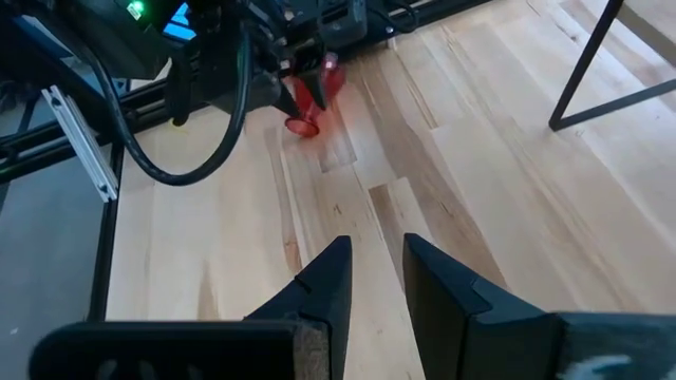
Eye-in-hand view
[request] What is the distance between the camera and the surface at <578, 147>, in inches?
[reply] 13.5 inches
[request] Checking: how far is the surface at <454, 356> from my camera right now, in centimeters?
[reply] 6.6 centimeters
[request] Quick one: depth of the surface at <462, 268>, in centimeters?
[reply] 7.9 centimeters
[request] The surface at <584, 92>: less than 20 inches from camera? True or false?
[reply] true
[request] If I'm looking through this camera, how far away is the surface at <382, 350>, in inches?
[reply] 11.6 inches
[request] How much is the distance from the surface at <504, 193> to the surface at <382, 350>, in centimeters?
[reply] 18.9 centimeters
